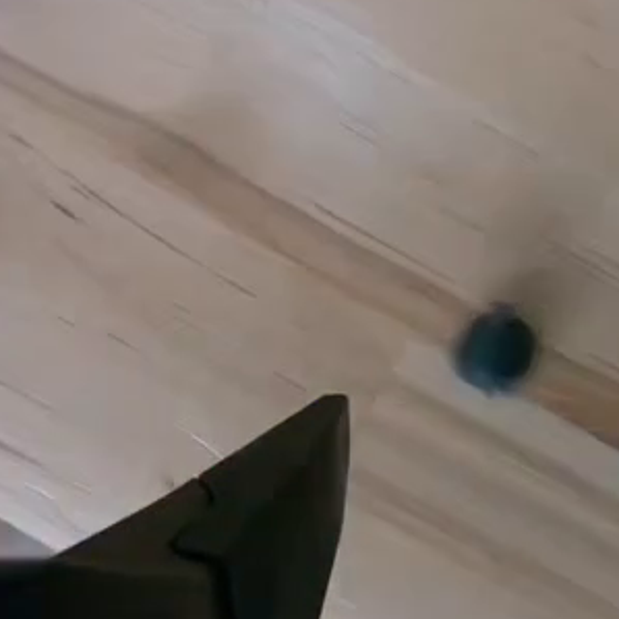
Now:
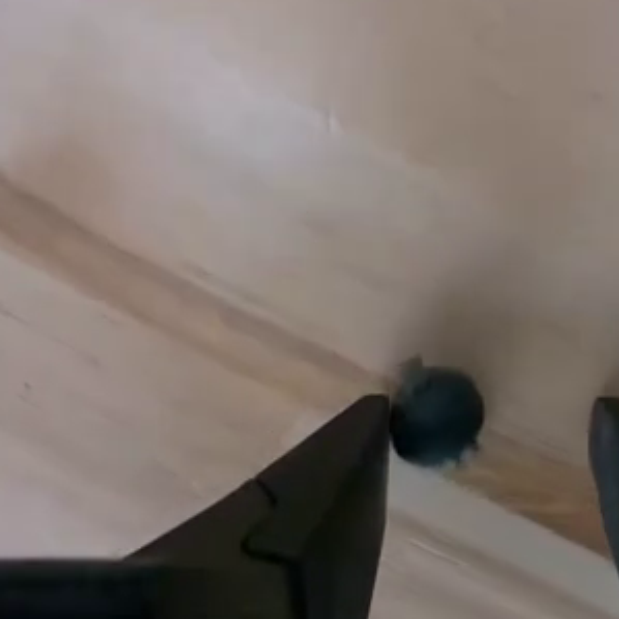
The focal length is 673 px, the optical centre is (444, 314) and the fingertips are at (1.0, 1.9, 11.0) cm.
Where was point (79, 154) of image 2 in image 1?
[236, 113]
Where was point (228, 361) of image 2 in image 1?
[348, 289]
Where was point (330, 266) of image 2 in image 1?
[439, 211]
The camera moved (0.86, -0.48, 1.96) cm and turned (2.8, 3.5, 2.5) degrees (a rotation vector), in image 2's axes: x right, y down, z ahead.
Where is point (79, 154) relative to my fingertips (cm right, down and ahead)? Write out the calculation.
In image 1: (236, 113)
Lens distortion: small
Corrected for the turn = (236, 113) rotated by (-2.8, -3.5, -2.5) degrees = (185, 155)
Parallax in x = 185 − 79 = 106 px
Pixels from centre = 185 − 444 = -259 px
Depth = (focal length × move right − pixels from centre × move ahead) / parallax = (673 × 0.86 − (-259) × 1.96) / 106 = (578.78 − (-507.64)) / 106 = 1086.42 / 106 = 10.2 cm
Right of the camera = (x − centre x) × depth / focal length = (79 − 444) × 10.2 / 673 = -5.5 cm
Down from the camera = (y − centre y) × depth / focal length = (154 − 314) × 10.2 / 673 = -2.4 cm
From the fingertips = (right, down, depth) − fingertips = (-5.5, -2.4, 10.2) − (1.0, 1.9, 11.0) = (-6.5, -4.3, -0.8) cm
Between the fingers? no
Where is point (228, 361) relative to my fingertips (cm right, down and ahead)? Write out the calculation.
In image 1: (348, 289)
Lens distortion: small
Corrected for the turn = (348, 289) rotated by (-2.8, -3.5, -2.5) degrees = (305, 327)
Parallax in x = 305 − 228 = 77 px
Pixels from centre = 305 − 444 = -139 px
Depth = (focal length × move right − pixels from centre × move ahead) / parallax = (673 × 0.86 − (-139) × 1.96) / 77 = (578.78 − (-272.44)) / 77 = 851.22 / 77 = 11.1 cm
Right of the camera = (x − centre x) × depth / focal length = (228 − 444) × 11.1 / 673 = -3.6 cm
Down from the camera = (y − centre y) × depth / focal length = (361 − 314) × 11.1 / 673 = 0.8 cm
From the fingertips = (right, down, depth) − fingertips = (-3.6, 0.8, 11.1) − (1.0, 1.9, 11.0) = (-4.6, -1.1, 0.1) cm
Between the fingers? maybe
